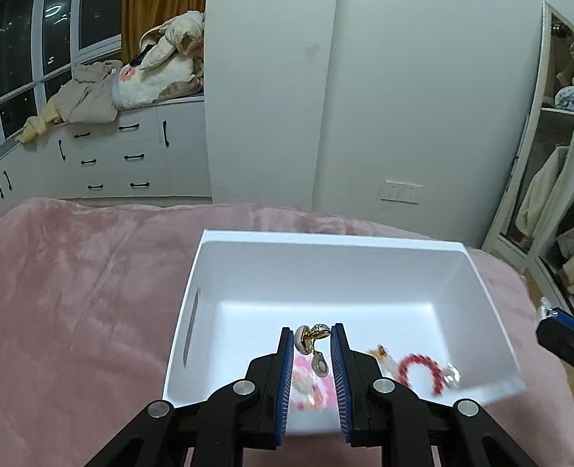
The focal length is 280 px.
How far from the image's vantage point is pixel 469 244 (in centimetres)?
122.5

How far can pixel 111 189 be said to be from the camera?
1.399 m

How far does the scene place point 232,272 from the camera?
28.7 cm

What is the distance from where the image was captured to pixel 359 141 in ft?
3.213

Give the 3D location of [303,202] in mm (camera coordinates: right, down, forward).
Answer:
(59, -117, 1025)

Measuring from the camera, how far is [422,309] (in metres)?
0.322

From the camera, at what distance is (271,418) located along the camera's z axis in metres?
0.066

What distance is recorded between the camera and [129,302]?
31.1 centimetres

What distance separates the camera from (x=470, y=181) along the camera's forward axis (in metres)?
1.014

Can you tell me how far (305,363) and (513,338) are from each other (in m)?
0.287

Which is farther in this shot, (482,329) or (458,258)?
(458,258)

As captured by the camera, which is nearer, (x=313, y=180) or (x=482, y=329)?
(x=482, y=329)

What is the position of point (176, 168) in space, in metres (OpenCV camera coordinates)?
(-0.561, -0.341, 1.314)

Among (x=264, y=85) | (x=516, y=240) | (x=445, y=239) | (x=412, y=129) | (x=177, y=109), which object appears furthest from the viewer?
(x=516, y=240)

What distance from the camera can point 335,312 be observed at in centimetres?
31.8

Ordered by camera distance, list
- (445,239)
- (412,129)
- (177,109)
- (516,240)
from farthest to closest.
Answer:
1. (516,240)
2. (445,239)
3. (177,109)
4. (412,129)

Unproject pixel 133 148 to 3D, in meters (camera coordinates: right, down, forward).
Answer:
(-0.801, -0.458, 1.241)

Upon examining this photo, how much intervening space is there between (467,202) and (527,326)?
978 mm

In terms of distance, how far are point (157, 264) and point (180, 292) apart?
70 millimetres

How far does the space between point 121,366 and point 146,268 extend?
0.148 meters

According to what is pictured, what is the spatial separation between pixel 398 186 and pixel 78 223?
1101 mm

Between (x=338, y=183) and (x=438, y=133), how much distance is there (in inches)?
18.16

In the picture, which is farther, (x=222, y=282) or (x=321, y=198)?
(x=321, y=198)
